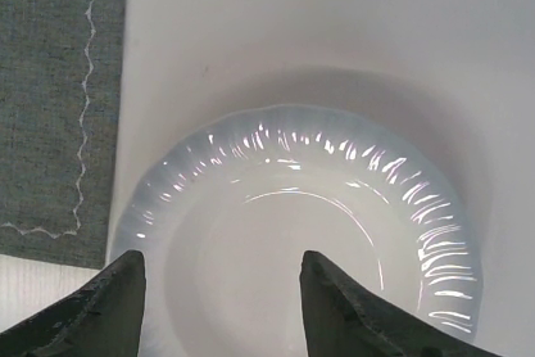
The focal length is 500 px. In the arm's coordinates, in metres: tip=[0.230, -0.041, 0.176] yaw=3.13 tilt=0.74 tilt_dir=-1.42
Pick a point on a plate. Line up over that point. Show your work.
Plate: pixel (272, 184)
Spot straight below the gripper: (257, 190)
Gap right in the image ~ 0.009 m
Gap up in the image ~ 0.004 m
Image right, in the arm's axes = (cos(yaw), sin(yaw)) = (cos(3.13), sin(3.13)) = (-1.000, 0.012)
Image up, in the arm's axes = (-sin(yaw), cos(yaw)) = (-0.012, -1.000)
Move = gap right * image right + gap up * image up = 0.009 * (-1.000, 0.012) + 0.004 * (-0.012, -1.000) = (-0.009, -0.004) m
New position = tip + move = (0.230, -0.041) + (-0.009, -0.004) = (0.221, -0.045) m
Length of the move = sqrt((-0.009)**2 + (-0.004)**2) = 0.010 m
Already lined up (within 0.02 m)? 0.010 < 0.02, so yes
